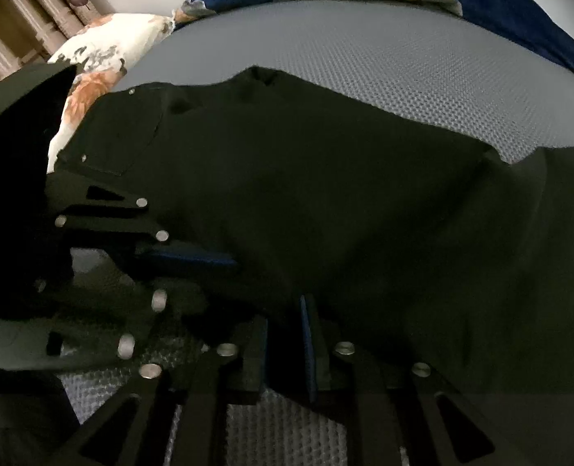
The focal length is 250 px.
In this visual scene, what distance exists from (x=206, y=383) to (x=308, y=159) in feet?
0.457

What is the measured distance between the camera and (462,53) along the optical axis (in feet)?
0.646

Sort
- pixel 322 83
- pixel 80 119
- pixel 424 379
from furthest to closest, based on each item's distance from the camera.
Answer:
pixel 80 119
pixel 322 83
pixel 424 379

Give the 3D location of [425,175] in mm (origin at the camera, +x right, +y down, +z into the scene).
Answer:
(85, -36, 137)

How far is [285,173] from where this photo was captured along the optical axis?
160 millimetres

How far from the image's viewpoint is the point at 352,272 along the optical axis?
13.4cm

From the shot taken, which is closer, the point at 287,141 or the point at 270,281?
the point at 270,281

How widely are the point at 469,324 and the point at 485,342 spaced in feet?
0.057

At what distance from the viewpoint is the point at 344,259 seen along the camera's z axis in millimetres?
137

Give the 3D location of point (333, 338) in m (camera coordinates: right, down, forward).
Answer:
(0.018, 0.040, 0.090)

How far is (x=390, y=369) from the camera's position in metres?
0.071

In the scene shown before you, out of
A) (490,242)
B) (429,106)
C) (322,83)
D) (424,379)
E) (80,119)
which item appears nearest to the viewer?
(424,379)

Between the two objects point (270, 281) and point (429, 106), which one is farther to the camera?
point (429, 106)

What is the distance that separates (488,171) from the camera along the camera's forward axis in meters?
0.121

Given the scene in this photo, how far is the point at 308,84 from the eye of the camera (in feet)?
0.667

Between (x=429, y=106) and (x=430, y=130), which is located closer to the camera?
(x=430, y=130)

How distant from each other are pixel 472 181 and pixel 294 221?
4.65 inches

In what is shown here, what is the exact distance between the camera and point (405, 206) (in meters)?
0.137

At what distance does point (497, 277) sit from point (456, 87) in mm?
192

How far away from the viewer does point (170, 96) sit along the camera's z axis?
233mm

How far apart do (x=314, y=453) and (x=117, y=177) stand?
10.96 inches

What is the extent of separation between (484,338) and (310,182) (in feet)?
0.474

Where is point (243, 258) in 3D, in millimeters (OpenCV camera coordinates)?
(-26, 15, 148)
